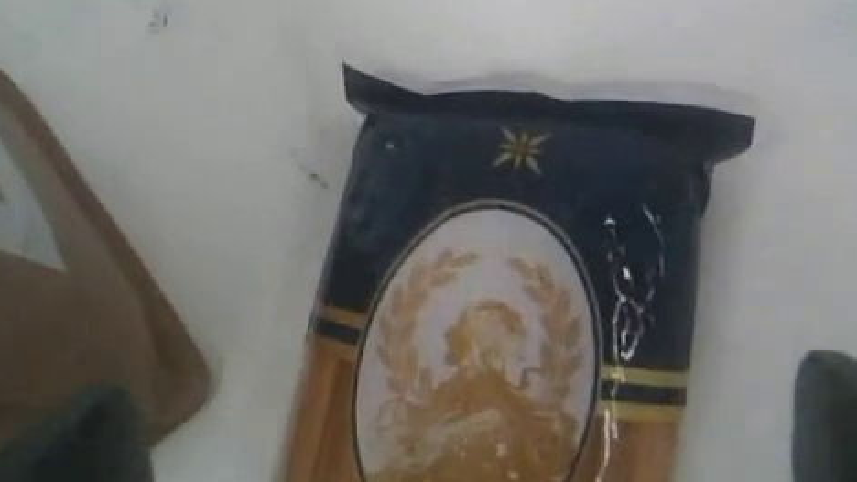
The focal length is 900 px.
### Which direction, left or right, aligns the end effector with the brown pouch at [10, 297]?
Left

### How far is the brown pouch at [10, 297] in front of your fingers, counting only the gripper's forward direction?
Approximately 5.2 centimeters

